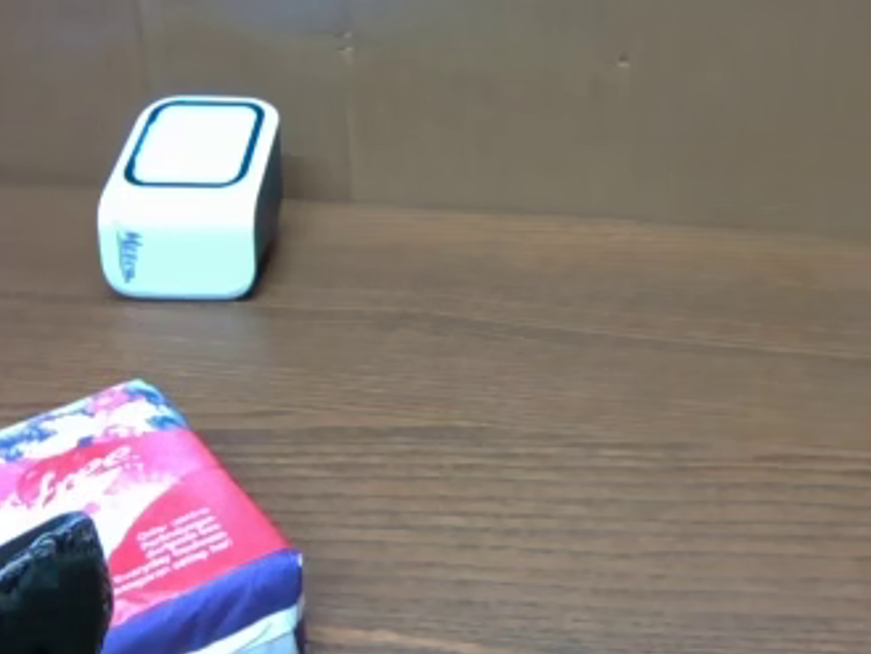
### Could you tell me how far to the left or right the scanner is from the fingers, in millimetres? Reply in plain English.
Just about 191 millimeters to the left.

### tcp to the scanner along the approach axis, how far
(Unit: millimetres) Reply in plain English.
389 millimeters along the approach axis.

